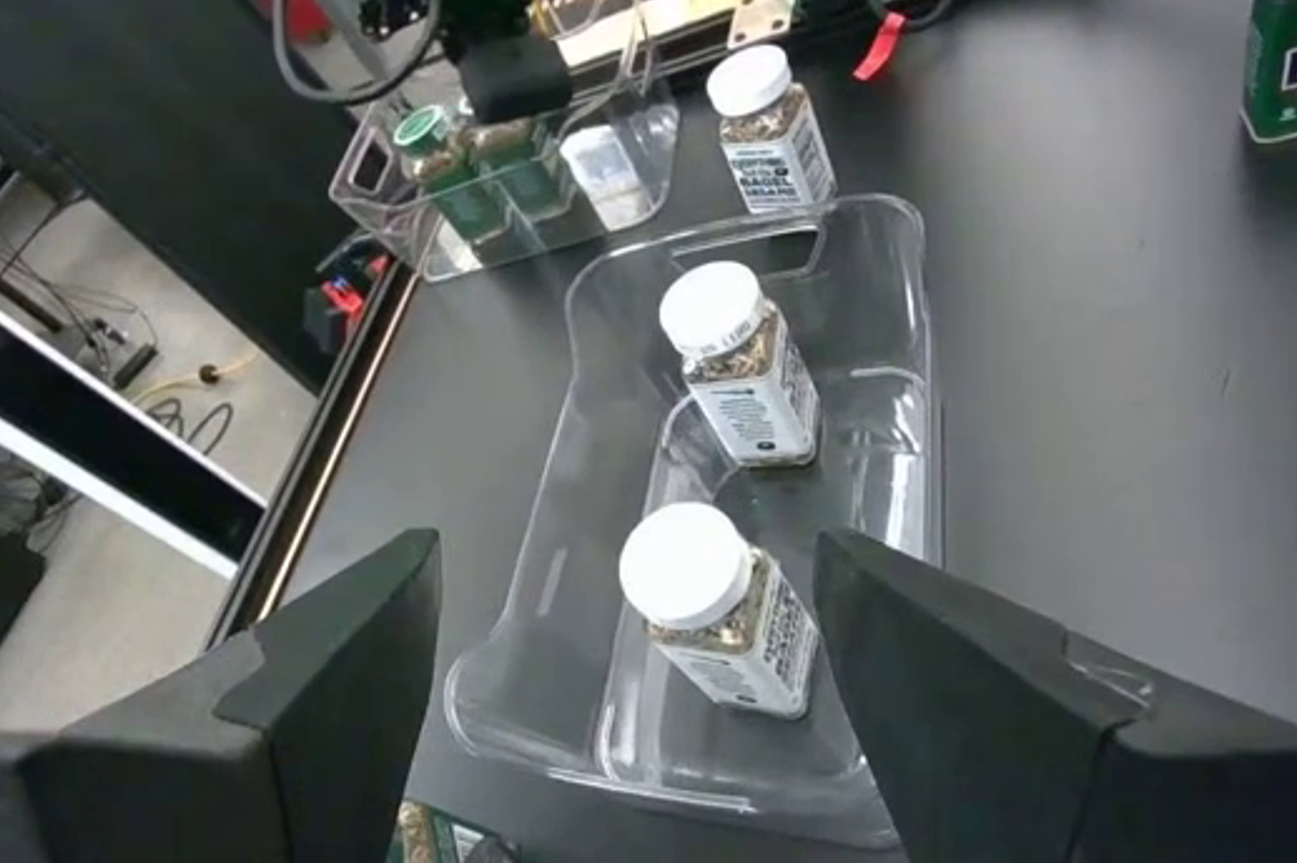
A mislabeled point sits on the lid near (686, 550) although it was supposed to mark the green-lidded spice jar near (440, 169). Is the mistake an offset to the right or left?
right
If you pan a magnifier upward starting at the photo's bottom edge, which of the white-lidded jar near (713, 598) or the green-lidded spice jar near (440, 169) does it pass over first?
the white-lidded jar
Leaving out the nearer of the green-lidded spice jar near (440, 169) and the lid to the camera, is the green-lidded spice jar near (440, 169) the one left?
yes
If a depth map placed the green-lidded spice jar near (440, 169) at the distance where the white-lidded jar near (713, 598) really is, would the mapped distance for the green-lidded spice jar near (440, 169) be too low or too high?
too low
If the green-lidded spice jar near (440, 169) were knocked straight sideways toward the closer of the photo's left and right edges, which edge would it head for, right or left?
left
